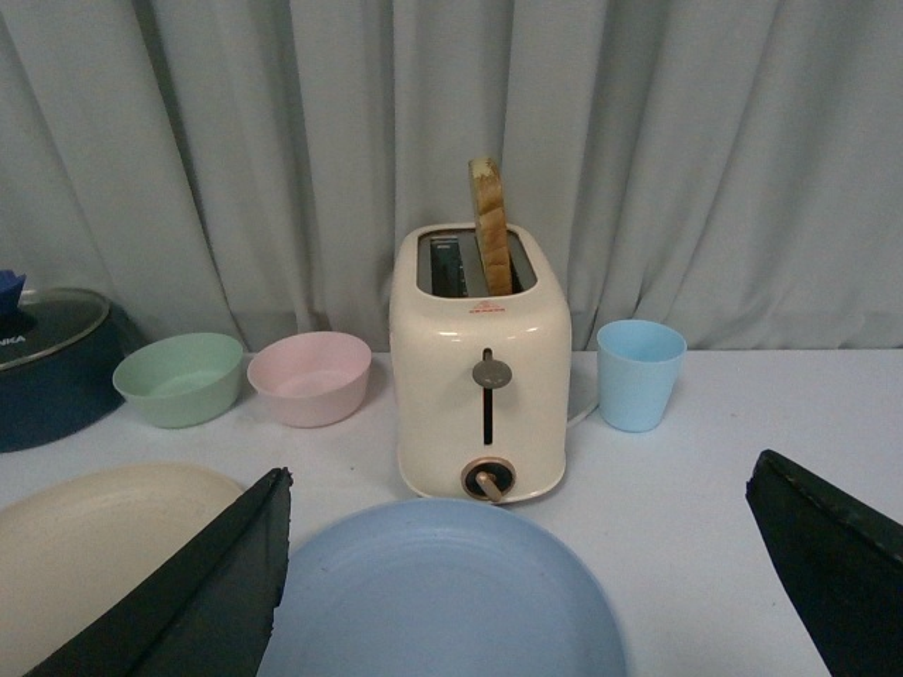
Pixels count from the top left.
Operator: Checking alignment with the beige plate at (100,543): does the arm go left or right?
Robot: left
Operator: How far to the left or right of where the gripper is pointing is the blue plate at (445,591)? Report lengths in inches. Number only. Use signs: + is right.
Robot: -0.5
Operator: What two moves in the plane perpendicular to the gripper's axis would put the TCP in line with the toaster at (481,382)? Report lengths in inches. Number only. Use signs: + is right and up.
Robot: [0.4, -4.9]
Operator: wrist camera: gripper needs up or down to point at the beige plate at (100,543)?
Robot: down
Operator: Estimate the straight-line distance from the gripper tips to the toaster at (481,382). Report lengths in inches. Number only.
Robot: 9.7
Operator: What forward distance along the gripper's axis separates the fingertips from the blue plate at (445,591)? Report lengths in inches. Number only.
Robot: 6.3
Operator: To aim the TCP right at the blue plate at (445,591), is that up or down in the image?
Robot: down
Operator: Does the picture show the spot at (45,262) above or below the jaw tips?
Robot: above
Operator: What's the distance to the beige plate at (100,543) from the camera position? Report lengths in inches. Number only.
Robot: 15.8
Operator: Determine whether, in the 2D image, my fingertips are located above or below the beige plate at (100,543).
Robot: above
